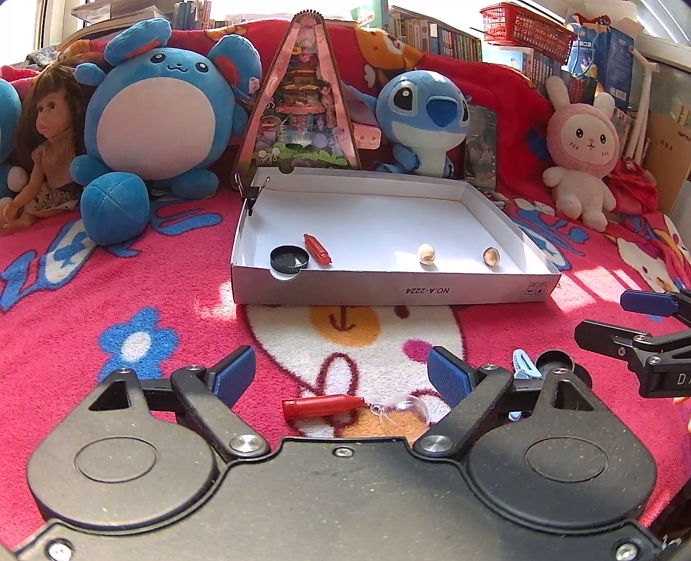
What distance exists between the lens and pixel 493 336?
0.24 m

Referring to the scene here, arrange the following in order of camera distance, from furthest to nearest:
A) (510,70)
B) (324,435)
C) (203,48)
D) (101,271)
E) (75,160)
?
(510,70) > (203,48) > (75,160) > (101,271) > (324,435)

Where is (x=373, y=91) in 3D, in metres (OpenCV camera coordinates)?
(0.049, -0.292, 0.463)

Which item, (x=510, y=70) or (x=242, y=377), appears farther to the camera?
(x=510, y=70)

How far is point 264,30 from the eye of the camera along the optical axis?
0.38m

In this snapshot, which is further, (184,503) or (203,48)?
(203,48)

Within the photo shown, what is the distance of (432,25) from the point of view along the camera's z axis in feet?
1.52

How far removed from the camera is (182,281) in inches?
9.64

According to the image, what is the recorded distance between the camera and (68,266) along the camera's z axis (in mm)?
231

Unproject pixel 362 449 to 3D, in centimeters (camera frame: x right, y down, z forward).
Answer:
(0.4, 3.6, 5.9)

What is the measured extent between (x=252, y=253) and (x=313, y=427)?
0.17m

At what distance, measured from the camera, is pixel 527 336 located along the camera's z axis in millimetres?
246

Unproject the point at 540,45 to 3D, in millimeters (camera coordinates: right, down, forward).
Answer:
(423, -485, 461)

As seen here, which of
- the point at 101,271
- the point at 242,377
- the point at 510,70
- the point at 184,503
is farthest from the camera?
the point at 510,70

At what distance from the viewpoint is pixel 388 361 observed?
211mm

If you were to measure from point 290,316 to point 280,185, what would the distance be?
0.23 m

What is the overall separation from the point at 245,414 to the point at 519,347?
0.706ft

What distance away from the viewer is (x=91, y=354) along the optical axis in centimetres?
16.8

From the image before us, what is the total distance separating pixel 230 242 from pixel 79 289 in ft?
0.52

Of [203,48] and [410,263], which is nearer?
[410,263]

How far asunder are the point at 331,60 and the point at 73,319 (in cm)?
38.4

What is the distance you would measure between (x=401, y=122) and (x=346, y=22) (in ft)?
0.73

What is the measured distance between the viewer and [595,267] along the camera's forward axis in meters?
0.36
